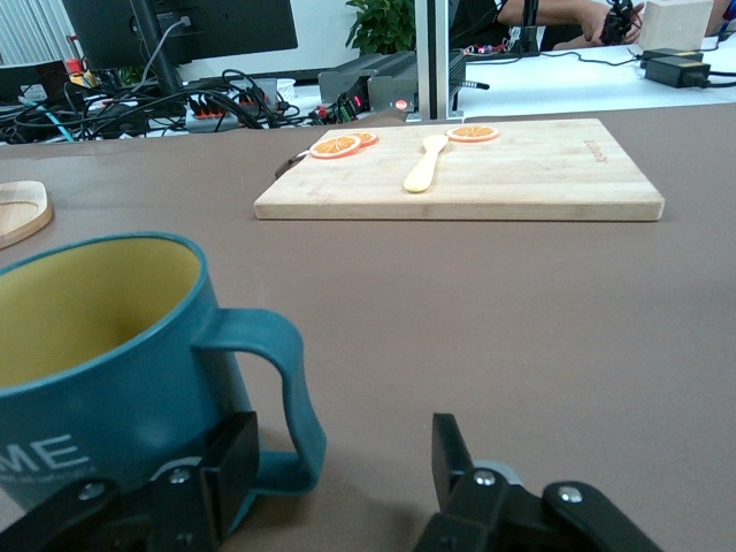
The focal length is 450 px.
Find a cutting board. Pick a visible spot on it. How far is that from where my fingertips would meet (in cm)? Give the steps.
Where the fingertips would meet: pixel (343, 449), depth ≈ 16.4 cm
Cutting board: pixel (518, 173), depth ≈ 39.5 cm
Ahead = object depth − fingertip depth = 39.5 − 16.4 = 23.1 cm
Right of the fingertips ≈ 14.0 cm
Down from the fingertips ≈ -15.8 cm
Total distance = √(ahead² + right² + down²) = √(23.1² + 14.0² + (-15.8)²) = 31.3 cm
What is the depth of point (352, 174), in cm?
43.3
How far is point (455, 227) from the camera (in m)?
0.356
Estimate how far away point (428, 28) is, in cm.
55.5
